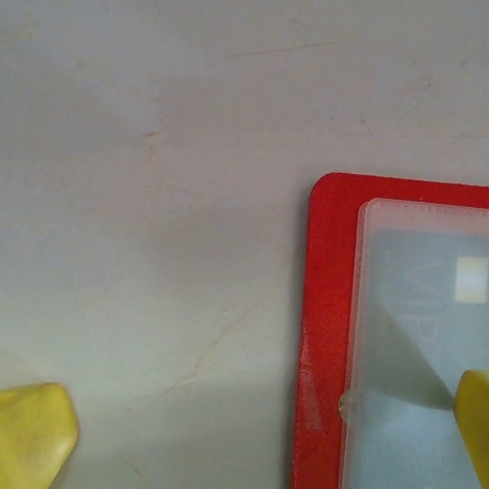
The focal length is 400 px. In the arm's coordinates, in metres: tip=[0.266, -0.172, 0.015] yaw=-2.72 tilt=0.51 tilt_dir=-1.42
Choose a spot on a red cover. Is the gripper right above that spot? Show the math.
Red cover: pixel (338, 196)
Spot straight below the gripper: (252, 390)
Gap right in the image ≈ 0.022 m
Gap up in the image ≈ 0.046 m
Image right, in the arm's axes = (cos(yaw), sin(yaw)) = (cos(-2.72), sin(-2.72)) = (-0.912, -0.409)
Image up, in the arm's axes = (-sin(yaw), cos(yaw)) = (0.409, -0.912)
Move = gap right × image right + gap up × image up = 0.022 × (-0.912, -0.409) + 0.046 × (0.409, -0.912) = (-0.001, -0.051) m
Target = tip + move = (0.266, -0.172) + (-0.001, -0.051) = (0.265, -0.223) m
Distance to move = √((-0.001)² + (-0.051)²) = 0.051 m
Lined up (within 0.02 m)? 0.051 ≥ 0.02, so no
